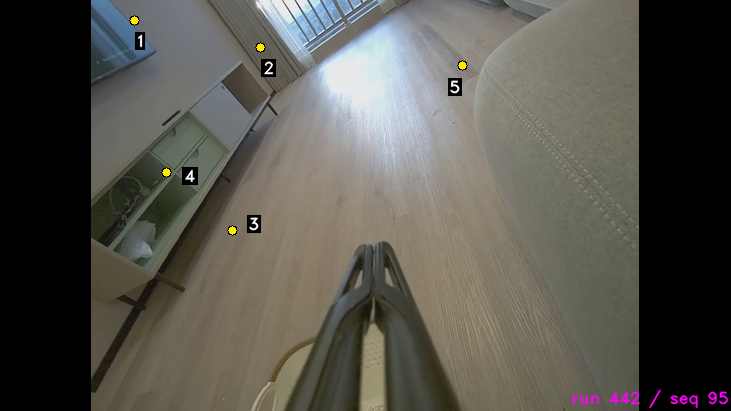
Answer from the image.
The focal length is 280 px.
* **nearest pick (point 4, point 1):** point 4
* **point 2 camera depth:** 315 centimeters
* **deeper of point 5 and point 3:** point 3
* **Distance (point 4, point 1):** 148 centimeters
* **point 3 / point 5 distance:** 133 centimeters
